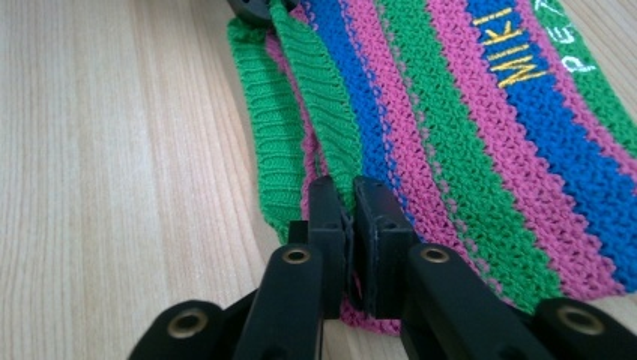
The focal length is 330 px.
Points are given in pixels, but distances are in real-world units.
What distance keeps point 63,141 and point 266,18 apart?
0.095 meters

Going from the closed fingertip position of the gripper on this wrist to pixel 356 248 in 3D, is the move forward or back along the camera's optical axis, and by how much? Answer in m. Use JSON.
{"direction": "back", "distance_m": 0.026}

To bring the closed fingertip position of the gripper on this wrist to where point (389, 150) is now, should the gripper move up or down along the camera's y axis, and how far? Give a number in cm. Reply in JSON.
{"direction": "up", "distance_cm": 1.8}

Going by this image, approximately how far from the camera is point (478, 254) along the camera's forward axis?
0.092 metres

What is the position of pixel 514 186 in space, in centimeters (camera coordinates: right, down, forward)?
(5.8, 0.2, 9.5)

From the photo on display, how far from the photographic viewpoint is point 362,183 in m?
0.095

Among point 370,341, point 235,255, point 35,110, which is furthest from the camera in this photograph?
point 35,110

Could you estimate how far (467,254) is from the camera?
93 millimetres

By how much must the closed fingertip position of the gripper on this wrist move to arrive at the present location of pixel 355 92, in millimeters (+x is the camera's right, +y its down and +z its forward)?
(5, -40, 4)

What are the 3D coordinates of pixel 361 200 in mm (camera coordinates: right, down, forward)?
(12, 5, 88)

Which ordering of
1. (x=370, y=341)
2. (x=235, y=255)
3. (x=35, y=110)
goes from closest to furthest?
(x=370, y=341) < (x=235, y=255) < (x=35, y=110)

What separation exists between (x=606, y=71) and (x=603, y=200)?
0.091 m

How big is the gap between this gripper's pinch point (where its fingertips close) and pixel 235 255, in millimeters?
42

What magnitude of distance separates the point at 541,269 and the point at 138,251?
12.7cm

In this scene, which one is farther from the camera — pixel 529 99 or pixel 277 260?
pixel 529 99

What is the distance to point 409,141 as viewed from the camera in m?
0.104

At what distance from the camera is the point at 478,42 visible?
0.111 meters

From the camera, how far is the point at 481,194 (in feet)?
0.312

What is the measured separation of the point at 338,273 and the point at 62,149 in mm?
124

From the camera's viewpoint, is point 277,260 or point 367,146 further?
point 367,146

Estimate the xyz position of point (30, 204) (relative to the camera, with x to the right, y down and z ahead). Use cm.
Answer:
(-10.7, 0.9, 12.1)

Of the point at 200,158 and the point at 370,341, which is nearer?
the point at 370,341

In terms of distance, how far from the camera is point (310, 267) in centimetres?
6.5

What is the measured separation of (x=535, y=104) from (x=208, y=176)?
114 millimetres

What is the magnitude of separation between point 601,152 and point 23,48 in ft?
0.742

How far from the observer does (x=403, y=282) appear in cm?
7.6

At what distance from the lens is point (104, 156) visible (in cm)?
12.8
